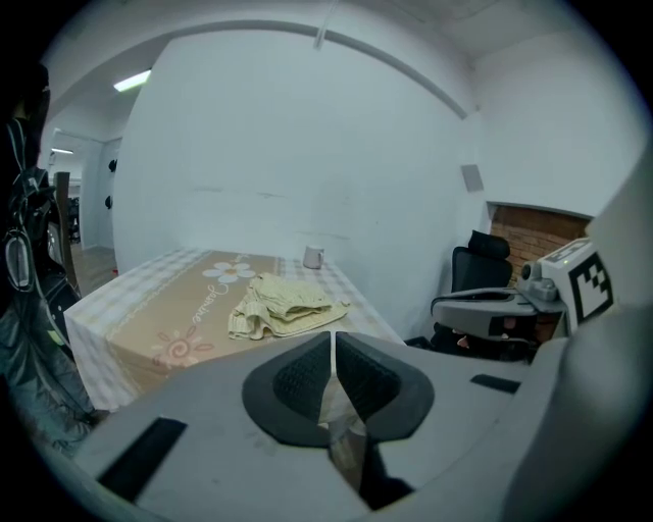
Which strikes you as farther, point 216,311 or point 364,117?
point 364,117

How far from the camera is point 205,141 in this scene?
477mm

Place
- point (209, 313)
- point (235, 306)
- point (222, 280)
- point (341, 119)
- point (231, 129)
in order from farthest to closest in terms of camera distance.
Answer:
point (341, 119), point (231, 129), point (222, 280), point (235, 306), point (209, 313)

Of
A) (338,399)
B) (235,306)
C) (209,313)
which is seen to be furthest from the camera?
(235,306)

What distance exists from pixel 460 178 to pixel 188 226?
1773 mm

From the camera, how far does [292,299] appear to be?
1.013 ft

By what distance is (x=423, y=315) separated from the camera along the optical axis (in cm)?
118.0

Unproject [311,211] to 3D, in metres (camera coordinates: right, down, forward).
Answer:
(-0.083, -0.227, 0.705)

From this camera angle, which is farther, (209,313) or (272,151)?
(272,151)

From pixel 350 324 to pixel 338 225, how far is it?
1.739 feet

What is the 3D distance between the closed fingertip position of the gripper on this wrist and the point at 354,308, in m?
0.318

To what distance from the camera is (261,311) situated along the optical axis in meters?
0.242

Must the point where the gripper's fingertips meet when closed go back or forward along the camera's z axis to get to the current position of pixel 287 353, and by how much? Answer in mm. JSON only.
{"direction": "back", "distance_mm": 34}

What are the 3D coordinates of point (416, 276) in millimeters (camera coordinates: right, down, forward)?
(626, 124, 1014)

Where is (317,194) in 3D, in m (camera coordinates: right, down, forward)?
(-0.054, -0.307, 0.689)

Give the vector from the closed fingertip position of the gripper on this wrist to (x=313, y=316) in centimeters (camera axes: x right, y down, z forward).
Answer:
(-4.2, 7.1, 21.1)

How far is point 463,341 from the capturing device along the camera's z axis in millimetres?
144

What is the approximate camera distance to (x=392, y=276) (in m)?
0.946

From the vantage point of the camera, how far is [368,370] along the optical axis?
70 mm

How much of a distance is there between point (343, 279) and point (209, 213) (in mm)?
666

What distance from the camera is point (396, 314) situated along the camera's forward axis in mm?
1066

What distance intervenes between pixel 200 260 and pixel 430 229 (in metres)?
1.282

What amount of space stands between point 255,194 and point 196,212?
0.297 m

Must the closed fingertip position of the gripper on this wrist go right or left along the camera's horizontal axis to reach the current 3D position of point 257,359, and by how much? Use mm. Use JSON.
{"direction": "left", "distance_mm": 44}

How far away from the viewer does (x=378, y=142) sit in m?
0.679

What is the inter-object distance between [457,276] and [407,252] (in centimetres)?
45.2

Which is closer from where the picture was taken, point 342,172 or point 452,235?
point 342,172
